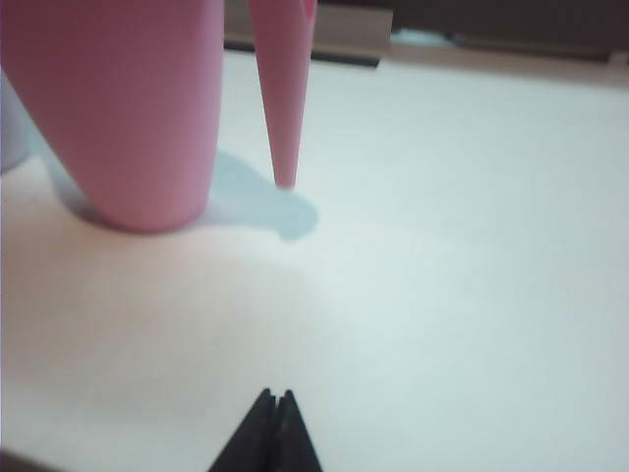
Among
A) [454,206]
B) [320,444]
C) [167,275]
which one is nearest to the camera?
[320,444]

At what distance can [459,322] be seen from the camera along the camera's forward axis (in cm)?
26.5

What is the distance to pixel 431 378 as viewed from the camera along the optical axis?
23.5 cm

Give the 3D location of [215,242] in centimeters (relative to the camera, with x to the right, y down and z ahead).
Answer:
(-7.5, 0.6, 31.9)

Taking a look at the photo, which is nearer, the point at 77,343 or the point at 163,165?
the point at 77,343

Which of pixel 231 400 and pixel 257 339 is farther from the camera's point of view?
pixel 257 339

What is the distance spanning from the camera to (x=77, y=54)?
21.1cm

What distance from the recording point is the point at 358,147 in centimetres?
43.4

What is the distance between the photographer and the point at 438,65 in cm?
62.3

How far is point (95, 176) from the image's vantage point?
0.277m

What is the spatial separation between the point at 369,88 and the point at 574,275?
13.78 inches

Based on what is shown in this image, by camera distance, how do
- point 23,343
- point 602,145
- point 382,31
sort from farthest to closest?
point 382,31
point 602,145
point 23,343

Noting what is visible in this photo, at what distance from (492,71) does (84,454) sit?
620mm

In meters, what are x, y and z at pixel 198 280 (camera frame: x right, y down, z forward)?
(-0.079, 0.030, 0.288)

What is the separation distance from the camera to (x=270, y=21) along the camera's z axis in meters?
0.211

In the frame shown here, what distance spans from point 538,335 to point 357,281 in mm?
109

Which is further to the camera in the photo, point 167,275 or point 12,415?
point 167,275

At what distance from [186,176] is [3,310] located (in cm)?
13.3

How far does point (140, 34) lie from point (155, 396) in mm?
176

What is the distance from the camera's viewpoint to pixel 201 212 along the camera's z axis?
0.346 meters

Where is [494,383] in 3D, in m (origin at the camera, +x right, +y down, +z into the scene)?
(0.090, 0.077, 0.233)

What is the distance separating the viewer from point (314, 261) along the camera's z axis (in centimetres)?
30.4

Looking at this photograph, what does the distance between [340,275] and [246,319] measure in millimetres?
68
